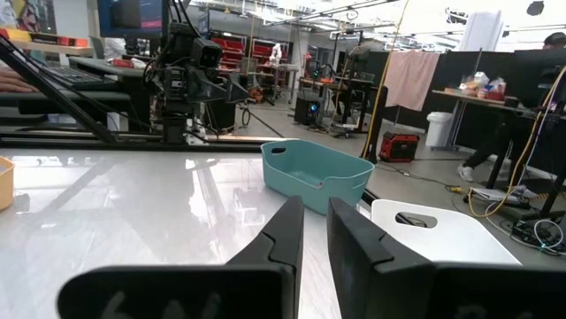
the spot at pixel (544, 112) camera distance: 233.9 centimetres
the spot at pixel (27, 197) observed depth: 44.3 centimetres
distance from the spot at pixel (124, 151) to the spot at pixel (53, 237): 33.9 centimetres
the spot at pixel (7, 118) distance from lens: 69.4 centimetres
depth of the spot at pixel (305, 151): 66.2 centimetres
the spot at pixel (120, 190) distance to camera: 50.9 centimetres
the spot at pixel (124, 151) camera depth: 67.6 centimetres
